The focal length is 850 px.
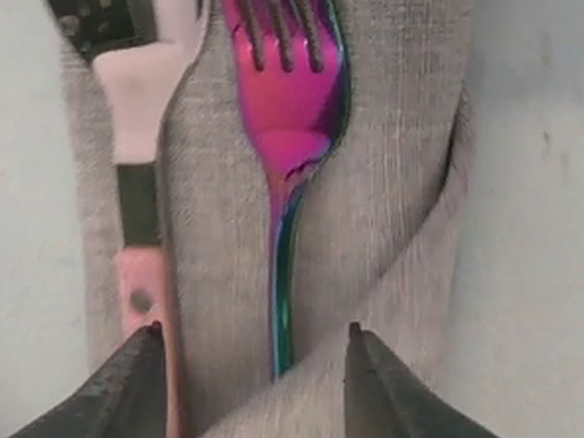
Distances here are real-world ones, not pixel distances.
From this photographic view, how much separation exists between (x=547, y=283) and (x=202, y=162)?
0.080 metres

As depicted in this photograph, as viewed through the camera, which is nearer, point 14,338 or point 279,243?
point 279,243

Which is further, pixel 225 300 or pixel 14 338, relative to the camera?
pixel 14 338

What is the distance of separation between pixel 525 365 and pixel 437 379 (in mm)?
20

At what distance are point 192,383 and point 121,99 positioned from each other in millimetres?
70

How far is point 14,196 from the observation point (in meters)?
0.223

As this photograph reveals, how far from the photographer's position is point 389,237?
0.176 m

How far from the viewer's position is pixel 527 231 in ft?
0.604

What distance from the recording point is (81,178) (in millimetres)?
204

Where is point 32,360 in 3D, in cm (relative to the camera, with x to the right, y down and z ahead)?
(-7.3, 4.0, 23.6)

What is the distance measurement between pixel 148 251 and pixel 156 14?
0.054 meters

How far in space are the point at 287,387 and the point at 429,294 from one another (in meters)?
0.037

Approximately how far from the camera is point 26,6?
208 mm

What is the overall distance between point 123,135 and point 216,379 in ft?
0.202

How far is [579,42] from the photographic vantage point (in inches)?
6.75

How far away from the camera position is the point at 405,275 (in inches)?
6.85

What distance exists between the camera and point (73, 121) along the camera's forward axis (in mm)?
203

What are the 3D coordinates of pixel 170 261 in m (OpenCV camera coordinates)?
(-0.028, 0.010, 0.197)

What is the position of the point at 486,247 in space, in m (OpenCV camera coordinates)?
(0.042, 0.006, 0.187)

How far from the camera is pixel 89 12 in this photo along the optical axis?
0.174m
